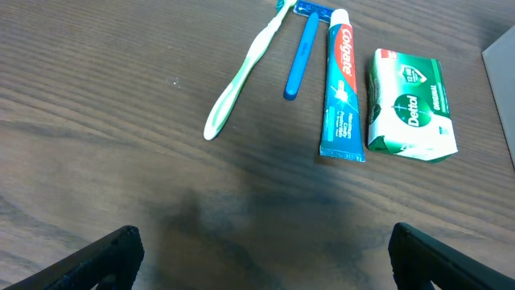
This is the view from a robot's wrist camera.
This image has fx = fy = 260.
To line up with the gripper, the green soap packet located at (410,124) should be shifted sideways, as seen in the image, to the left.
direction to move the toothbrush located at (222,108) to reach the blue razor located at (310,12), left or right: right
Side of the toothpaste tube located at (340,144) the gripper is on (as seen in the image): left
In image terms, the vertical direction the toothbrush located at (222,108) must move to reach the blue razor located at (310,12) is up.
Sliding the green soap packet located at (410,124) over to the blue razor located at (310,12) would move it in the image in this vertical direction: up.
